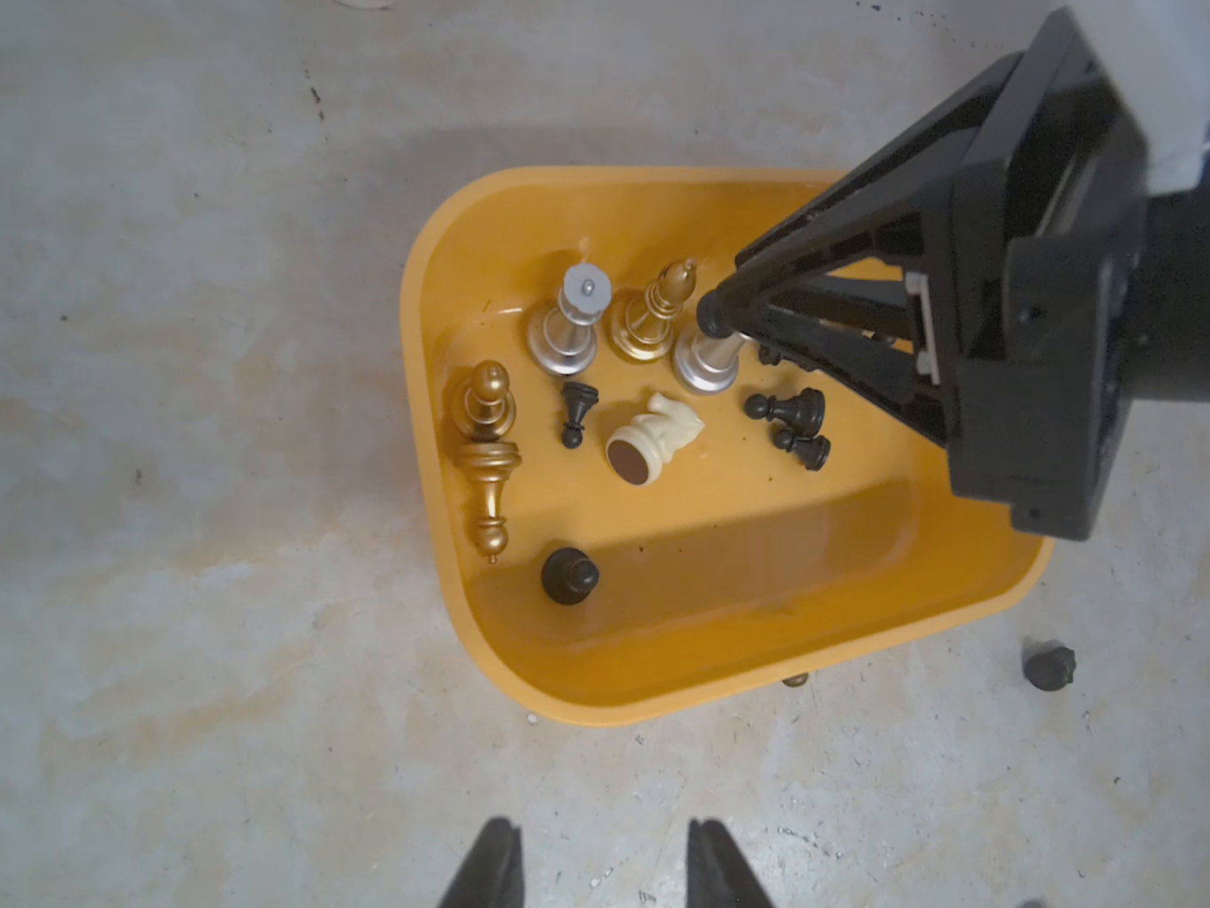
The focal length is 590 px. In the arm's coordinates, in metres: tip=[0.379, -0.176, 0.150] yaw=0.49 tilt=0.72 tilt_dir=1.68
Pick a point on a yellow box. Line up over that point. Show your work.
Yellow box: at (771, 567)
Where the gripper would land: (471, 709)
Gap right in the image ≈ 0.128 m
Gap up in the image ≈ 0.052 m
Image right, in the arm's axes = (cos(yaw), sin(yaw)) = (cos(0.49), sin(0.49)) = (0.882, 0.471)
Image up, in the arm's axes = (-sin(yaw), cos(yaw)) = (-0.471, 0.882)
Move = gap right × image right + gap up × image up = 0.128 × (0.882, 0.471) + 0.052 × (-0.471, 0.882) = (0.088, 0.106) m
New position = tip + move = (0.379, -0.176) + (0.088, 0.106) = (0.467, -0.070) m
Distance to move = √(0.088² + 0.106²) = 0.138 m
Lined up before the move (within 0.02 m)? 0.138 ≥ 0.02, so no
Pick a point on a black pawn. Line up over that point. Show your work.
Black pawn: at (576, 393)
Where the gripper would land: (471, 709)
Gap right in the image ≈ 0.035 m
Gap up in the image ≈ 0.113 m
Image right, in the arm's axes = (cos(yaw), sin(yaw)) = (cos(0.49), sin(0.49)) = (0.882, 0.471)
Image up, in the arm's axes = (-sin(yaw), cos(yaw)) = (-0.471, 0.882)
Move = gap right × image right + gap up × image up = 0.035 × (0.882, 0.471) + 0.113 × (-0.471, 0.882) = (-0.022, 0.116) m
New position = tip + move = (0.379, -0.176) + (-0.022, 0.116) = (0.357, -0.060) m
Distance to move = √((-0.022)² + 0.116²) = 0.118 m
Lined up before the move (within 0.02 m)? 0.118 ≥ 0.02, so no
